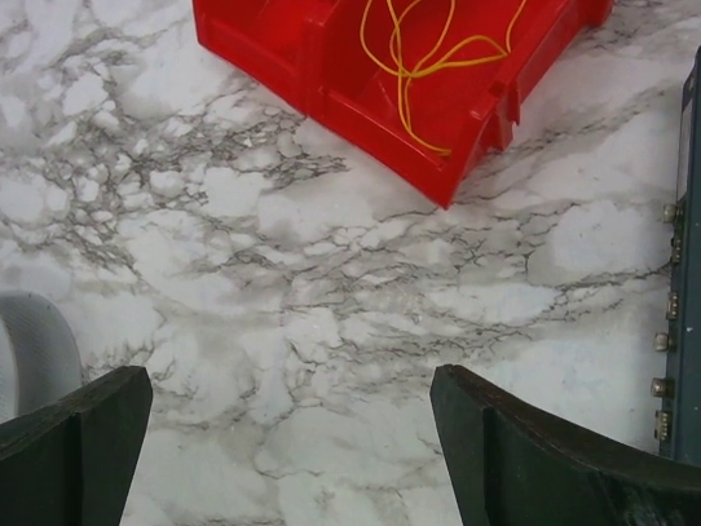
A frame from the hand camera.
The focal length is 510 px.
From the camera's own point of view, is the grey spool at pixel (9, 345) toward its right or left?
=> left
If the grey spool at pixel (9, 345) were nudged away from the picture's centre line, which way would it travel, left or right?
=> left
